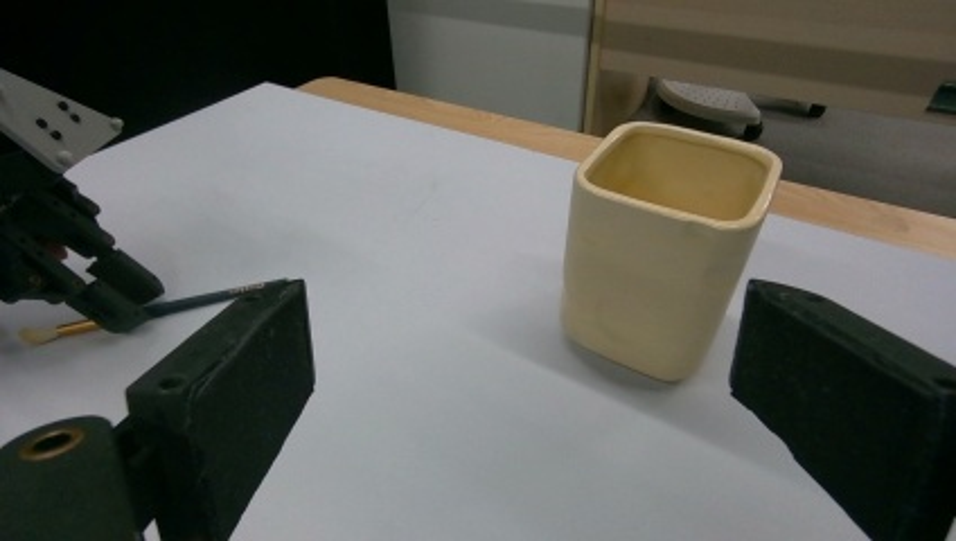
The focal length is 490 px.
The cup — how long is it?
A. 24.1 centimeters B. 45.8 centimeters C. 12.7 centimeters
C
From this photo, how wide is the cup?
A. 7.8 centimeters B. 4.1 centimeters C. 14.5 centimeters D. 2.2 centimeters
A
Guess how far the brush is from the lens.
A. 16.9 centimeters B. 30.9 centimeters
B
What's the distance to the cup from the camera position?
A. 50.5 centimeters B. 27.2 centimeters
B
